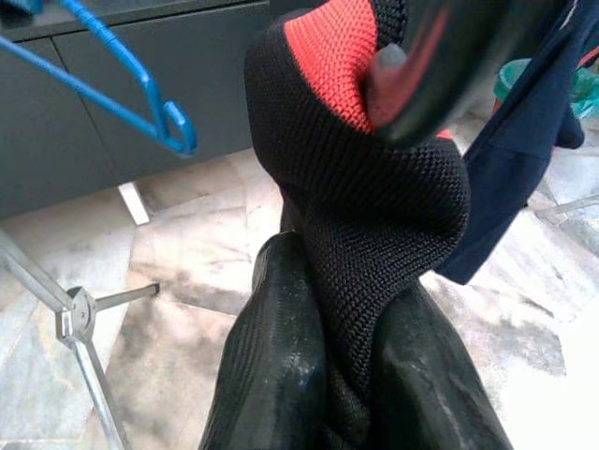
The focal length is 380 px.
**Question:** Please estimate how far pixel <208, 187> lies from pixel <125, 360>.
A: 52.7 cm
B: 250.2 cm
C: 114.9 cm
D: 24.2 cm
**Answer:** A

**Question:** Pixel <323, 367> — depth?
A: 5.5 cm
B: 3.3 cm
**Answer:** A

**Question:** What's the distance from my viewpoint to pixel <19, 401>?
A: 111.1 cm
B: 72.9 cm
**Answer:** B

